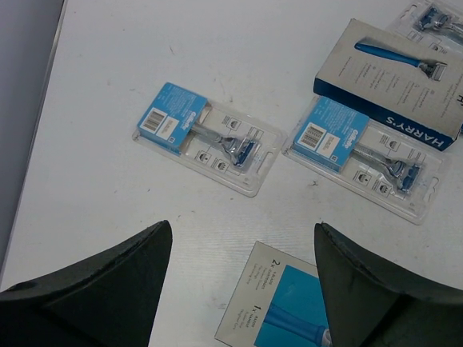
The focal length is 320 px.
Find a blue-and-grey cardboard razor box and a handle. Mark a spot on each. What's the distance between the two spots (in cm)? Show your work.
Blue-and-grey cardboard razor box: at (413, 88), depth ≈ 39.1 cm
Handle: at (376, 51), depth ≈ 41.2 cm
Gap across the image ≈ 6.7 cm
Depth gap = 41.2 - 39.1 = 2.1 cm
Distance = √(gap across the image² + depth gap²) = √(6.7² + 2.1²) = 7.0 cm
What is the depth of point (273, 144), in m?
0.417
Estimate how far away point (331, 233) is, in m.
0.125
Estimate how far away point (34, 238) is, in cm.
40.4
